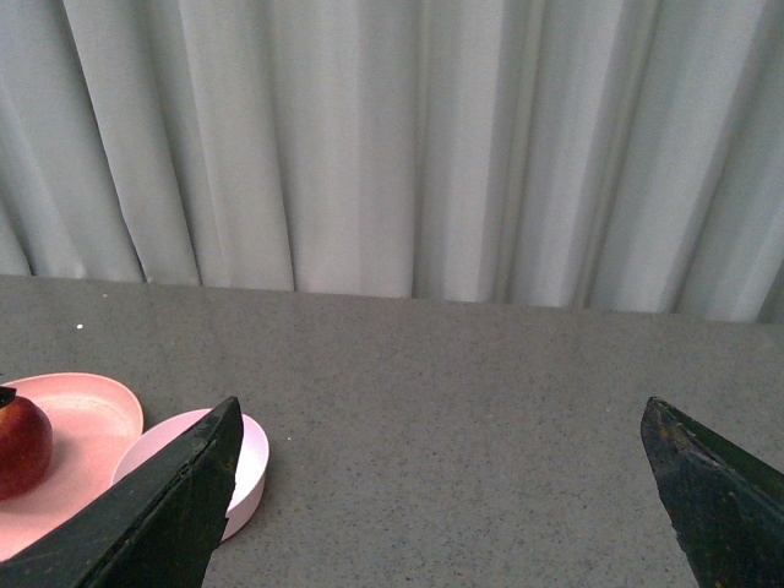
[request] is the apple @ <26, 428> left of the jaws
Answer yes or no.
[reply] Yes.
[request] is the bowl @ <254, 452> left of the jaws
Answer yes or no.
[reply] Yes.
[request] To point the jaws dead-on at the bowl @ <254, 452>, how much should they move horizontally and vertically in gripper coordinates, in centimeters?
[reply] Left 12.9 cm, down 25.8 cm.
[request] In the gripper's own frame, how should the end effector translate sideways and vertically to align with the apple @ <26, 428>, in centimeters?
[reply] Left 31.7 cm, down 22.8 cm.
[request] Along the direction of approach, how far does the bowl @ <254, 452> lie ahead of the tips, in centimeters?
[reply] About 22.4 cm.
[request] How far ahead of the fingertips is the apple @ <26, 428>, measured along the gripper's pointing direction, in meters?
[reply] About 0.221 m.
